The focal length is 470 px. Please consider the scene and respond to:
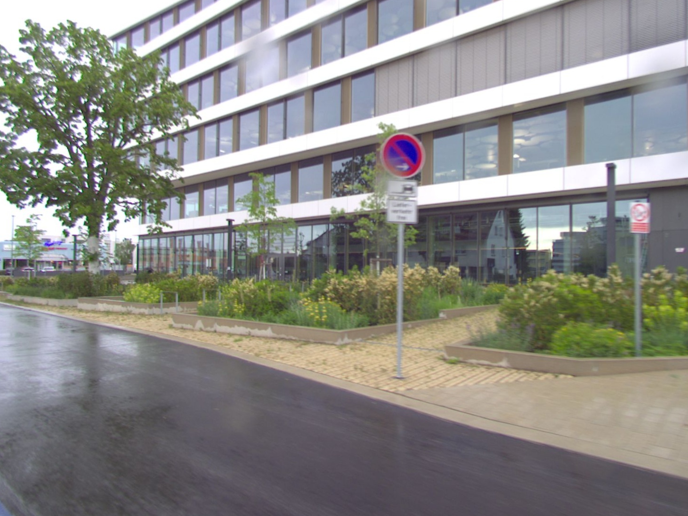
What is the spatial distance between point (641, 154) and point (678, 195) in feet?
8.41

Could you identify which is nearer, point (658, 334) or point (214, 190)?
point (658, 334)

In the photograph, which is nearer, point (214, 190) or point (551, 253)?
point (551, 253)

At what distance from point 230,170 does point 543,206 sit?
935 inches

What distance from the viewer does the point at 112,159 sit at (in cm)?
2367

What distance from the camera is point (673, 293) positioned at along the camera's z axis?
29.4ft

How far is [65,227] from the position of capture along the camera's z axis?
72.7 ft

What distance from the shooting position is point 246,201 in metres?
25.0

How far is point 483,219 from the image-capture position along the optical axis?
592cm

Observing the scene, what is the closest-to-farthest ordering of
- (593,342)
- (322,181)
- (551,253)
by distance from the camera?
(593,342), (551,253), (322,181)

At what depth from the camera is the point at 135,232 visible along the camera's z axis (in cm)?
5123

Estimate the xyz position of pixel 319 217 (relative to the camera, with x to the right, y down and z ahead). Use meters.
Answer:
(-1.65, -2.70, 32.37)

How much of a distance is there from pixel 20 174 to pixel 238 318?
1745 cm

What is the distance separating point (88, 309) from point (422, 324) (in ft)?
48.4

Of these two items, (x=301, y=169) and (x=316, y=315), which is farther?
(x=301, y=169)

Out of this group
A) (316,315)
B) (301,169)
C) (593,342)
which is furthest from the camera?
(301,169)

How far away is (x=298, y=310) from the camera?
1131 cm

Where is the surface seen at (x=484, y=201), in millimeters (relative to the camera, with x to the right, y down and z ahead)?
(1747, -684, 5822)

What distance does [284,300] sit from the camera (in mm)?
12740

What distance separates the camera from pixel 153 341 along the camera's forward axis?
10687mm

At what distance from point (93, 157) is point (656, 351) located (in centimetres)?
2338

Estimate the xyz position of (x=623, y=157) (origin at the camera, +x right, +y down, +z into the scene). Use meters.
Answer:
(12.30, -4.28, 20.53)

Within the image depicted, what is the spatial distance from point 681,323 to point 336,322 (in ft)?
21.1
